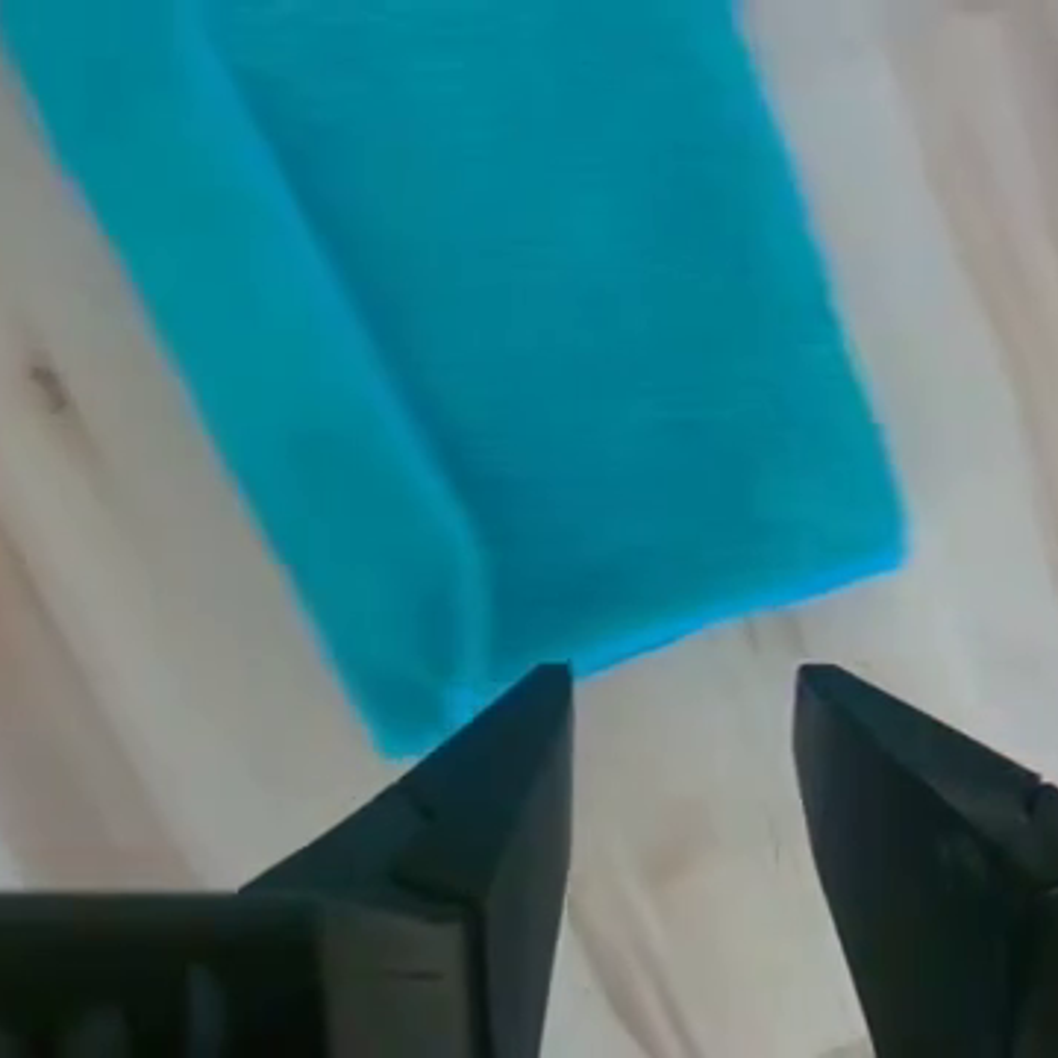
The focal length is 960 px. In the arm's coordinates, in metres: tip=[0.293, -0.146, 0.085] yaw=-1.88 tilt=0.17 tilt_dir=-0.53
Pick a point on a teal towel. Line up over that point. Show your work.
Teal towel: at (445, 201)
Where the gripper would land: (630, 536)
Gap right in the image ≈ -0.036 m
Gap up in the image ≈ 0.067 m
Image right, in the arm's axes = (cos(yaw), sin(yaw)) = (cos(-1.88), sin(-1.88)) = (-0.304, -0.953)
Image up, in the arm's axes = (-sin(yaw), cos(yaw)) = (0.953, -0.304)
Move = gap right × image right + gap up × image up = -0.036 × (-0.304, -0.953) + 0.067 × (0.953, -0.304) = (0.075, 0.014) m
New position = tip + move = (0.293, -0.146) + (0.075, 0.014) = (0.368, -0.132) m
Distance to move = √(0.075² + 0.014²) = 0.076 m
Lined up to begin with (within 0.02 m)? 0.076 ≥ 0.02, so no
